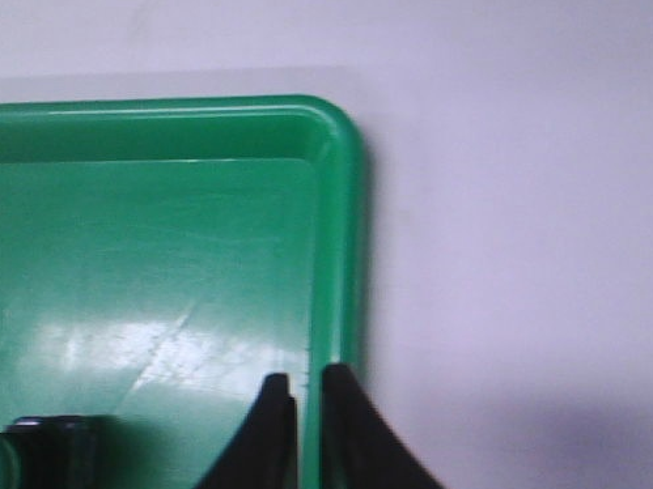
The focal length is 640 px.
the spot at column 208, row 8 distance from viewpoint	32.2 centimetres
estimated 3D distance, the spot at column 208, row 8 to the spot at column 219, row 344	16.8 centimetres
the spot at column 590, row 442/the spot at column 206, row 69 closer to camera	The spot at column 590, row 442
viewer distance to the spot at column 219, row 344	28.4 centimetres
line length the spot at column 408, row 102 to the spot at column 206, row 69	10.0 centimetres
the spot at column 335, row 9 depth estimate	31.5 centimetres
